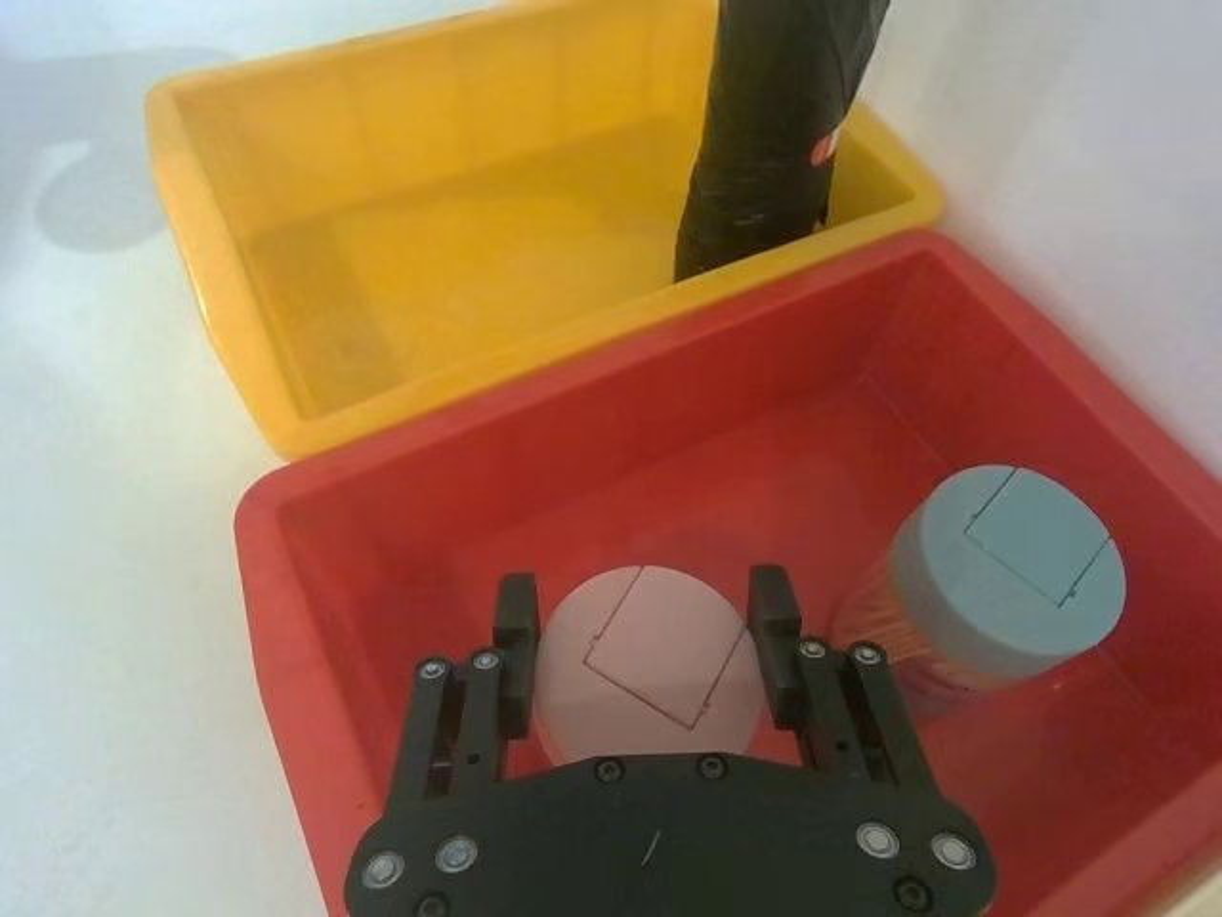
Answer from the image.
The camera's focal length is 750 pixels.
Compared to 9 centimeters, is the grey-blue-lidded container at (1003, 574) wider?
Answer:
no
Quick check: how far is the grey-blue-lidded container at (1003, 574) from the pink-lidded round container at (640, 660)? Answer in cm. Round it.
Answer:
9
